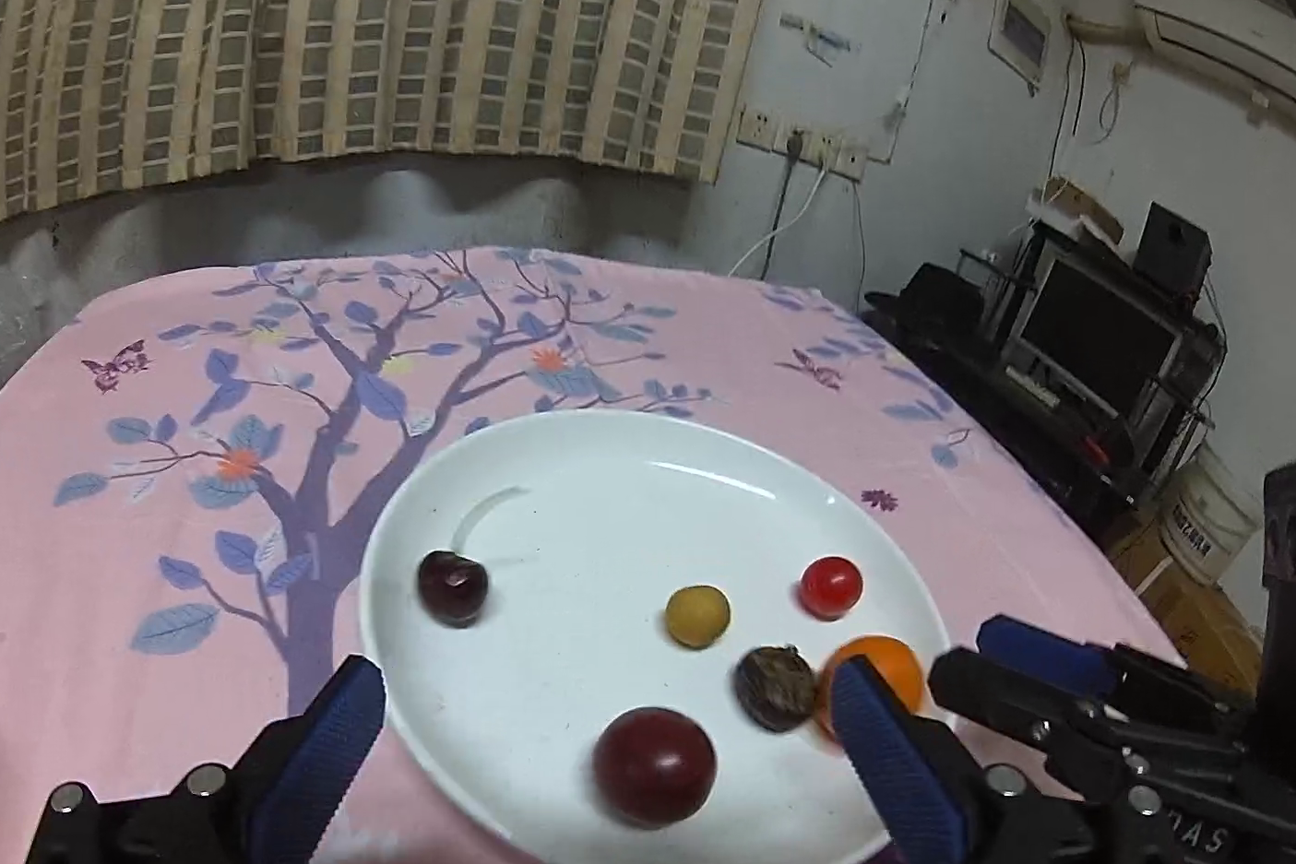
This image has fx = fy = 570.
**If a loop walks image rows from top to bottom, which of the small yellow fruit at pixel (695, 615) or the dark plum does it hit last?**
The dark plum

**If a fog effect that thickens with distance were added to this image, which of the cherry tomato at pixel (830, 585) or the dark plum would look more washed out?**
The cherry tomato

